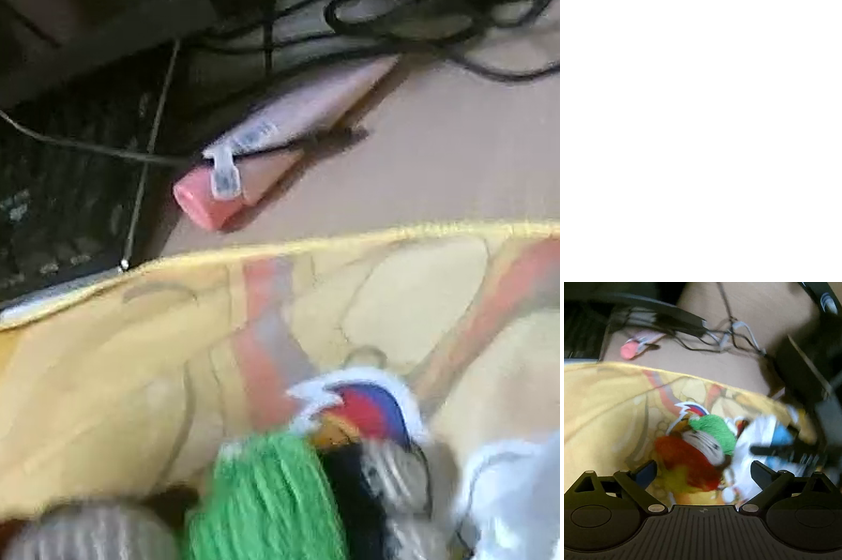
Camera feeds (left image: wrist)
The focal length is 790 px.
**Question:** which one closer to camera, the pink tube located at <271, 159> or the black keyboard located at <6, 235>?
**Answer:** pink tube

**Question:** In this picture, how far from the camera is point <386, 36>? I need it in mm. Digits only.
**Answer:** 355

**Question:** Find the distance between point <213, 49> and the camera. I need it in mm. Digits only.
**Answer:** 444

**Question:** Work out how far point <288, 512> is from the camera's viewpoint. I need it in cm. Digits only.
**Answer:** 18.0

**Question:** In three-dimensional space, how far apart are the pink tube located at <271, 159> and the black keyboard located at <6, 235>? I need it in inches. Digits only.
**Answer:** 7.0

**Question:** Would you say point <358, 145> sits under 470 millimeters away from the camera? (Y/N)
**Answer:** Y

